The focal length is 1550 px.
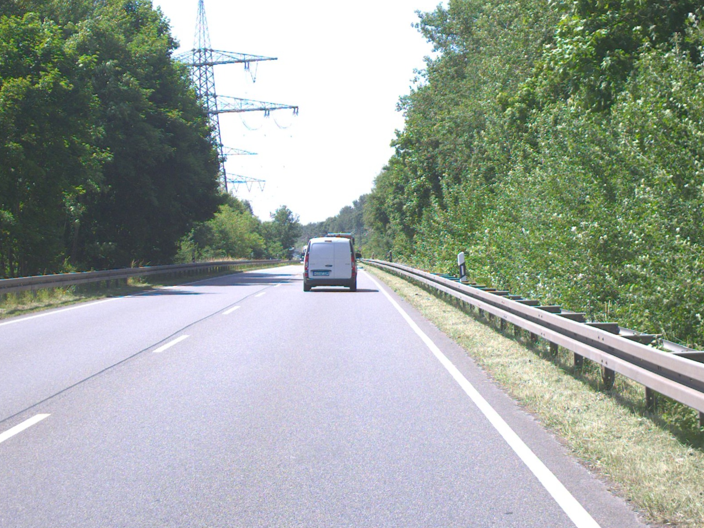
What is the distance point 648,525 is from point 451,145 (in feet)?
192

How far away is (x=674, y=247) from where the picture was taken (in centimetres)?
1942

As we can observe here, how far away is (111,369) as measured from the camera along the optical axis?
60.1 feet

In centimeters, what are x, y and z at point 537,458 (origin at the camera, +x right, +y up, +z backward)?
(130, -135, -1086)

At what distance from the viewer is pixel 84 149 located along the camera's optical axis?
166 feet

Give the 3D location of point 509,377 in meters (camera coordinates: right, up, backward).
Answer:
(1.69, -1.21, -16.62)

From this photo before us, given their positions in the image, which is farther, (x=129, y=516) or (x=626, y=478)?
(x=626, y=478)

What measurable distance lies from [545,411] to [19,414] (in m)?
4.66

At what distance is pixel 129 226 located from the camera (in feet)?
233

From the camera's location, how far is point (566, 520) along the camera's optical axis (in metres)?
8.52

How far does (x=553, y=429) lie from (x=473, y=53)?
5968cm

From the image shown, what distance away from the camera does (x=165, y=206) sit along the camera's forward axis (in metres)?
77.0

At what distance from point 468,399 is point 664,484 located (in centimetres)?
557

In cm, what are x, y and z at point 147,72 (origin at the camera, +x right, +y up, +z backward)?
(-816, 757, -6170)

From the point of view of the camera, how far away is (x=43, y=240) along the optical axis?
1972 inches

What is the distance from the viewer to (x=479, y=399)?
1482 centimetres

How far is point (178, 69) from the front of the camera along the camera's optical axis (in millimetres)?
67781

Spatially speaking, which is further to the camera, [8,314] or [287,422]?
[8,314]

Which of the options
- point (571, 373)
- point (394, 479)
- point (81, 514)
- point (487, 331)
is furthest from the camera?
point (487, 331)

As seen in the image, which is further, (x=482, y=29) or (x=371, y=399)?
(x=482, y=29)

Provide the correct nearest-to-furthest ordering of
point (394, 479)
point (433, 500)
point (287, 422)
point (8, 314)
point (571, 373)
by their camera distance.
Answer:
1. point (433, 500)
2. point (394, 479)
3. point (287, 422)
4. point (571, 373)
5. point (8, 314)

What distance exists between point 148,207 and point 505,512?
6335 cm

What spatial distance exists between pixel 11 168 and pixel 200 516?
37986 mm
